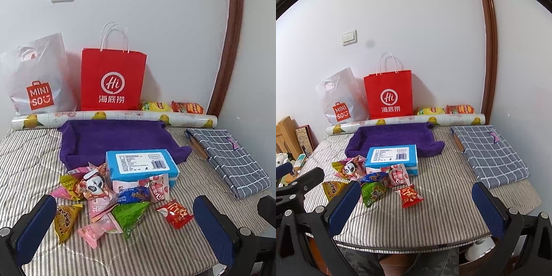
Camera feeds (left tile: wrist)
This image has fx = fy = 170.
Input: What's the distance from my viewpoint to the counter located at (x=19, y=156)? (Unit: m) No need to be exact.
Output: In camera coordinates, the counter located at (x=19, y=156) has a depth of 0.39 m.
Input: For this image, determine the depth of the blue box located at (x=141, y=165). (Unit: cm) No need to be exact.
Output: The distance from the camera to the blue box located at (x=141, y=165) is 36 cm.
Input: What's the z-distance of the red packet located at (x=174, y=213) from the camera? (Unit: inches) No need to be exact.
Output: The red packet located at (x=174, y=213) sits 12 in from the camera.
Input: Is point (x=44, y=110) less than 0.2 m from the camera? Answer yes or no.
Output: No
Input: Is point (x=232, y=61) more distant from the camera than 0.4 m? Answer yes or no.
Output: Yes
